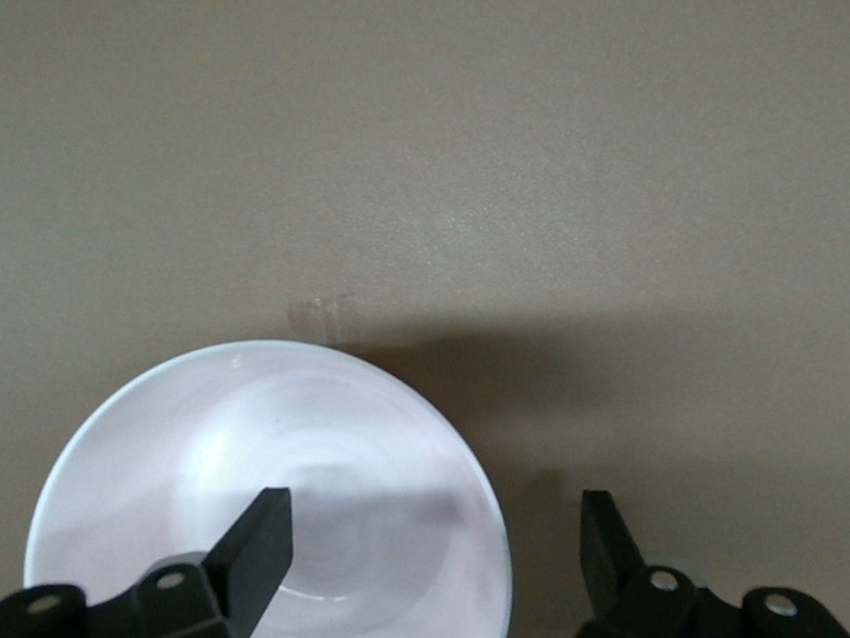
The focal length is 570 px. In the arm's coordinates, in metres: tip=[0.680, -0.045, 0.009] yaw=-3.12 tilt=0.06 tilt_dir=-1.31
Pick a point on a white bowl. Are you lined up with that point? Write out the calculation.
White bowl: pixel (401, 556)
Going straight down, the gripper lands at: (440, 490)
Gap right in the picture ≈ -0.012 m
Gap up in the picture ≈ -0.022 m
Picture right, in the arm's axes = (cos(yaw), sin(yaw)) = (cos(-3.12), sin(-3.12)) = (-1.000, -0.022)
Picture up, in the arm's axes = (-sin(yaw), cos(yaw)) = (0.022, -1.000)
Move = gap right × picture right + gap up × picture up = -0.012 × (-1.000, -0.022) + (-0.022) × (0.022, -1.000) = (0.012, 0.022) m
New position = tip + move = (0.680, -0.045) + (0.012, 0.022) = (0.692, -0.023) m
Length of the move = √(0.012² + 0.022²) = 0.025 m
Lined up (within 0.02 m)? 0.025 ≥ 0.02, so no
